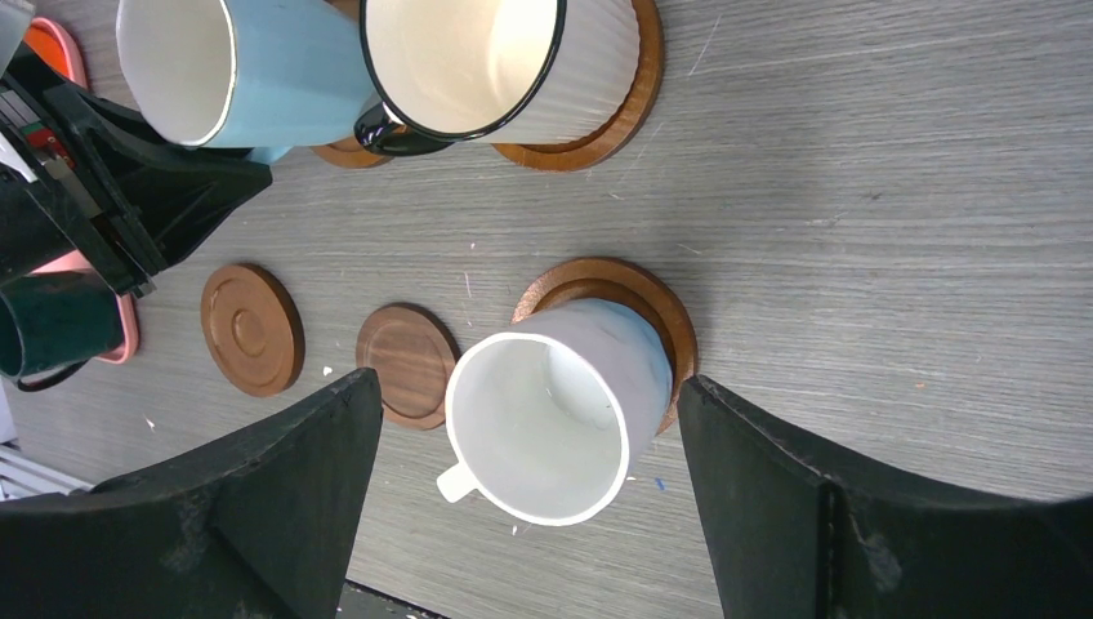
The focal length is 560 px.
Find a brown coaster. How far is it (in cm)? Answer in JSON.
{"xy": [589, 277], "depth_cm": 30.5}
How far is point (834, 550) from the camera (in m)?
0.07
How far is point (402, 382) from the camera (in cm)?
38.7
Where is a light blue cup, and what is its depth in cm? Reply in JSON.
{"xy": [244, 70], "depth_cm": 23.6}
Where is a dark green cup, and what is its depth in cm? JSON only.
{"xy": [58, 306], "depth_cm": 48.2}
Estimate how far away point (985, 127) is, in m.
0.22
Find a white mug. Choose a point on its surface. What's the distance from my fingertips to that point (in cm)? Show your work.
Where the fingertips would meet: at (528, 384), depth ≈ 14.9 cm
White mug: at (560, 386), depth ≈ 32.7 cm
Forward = object depth - fingertip depth = 32.7 - 14.9 = 17.8 cm
Right of the fingertips ≈ 1.5 cm
Down from the fingertips ≈ 2.3 cm
Total distance = √(forward² + right² + down²) = √(17.8² + 1.5² + 2.3²) = 18.0 cm
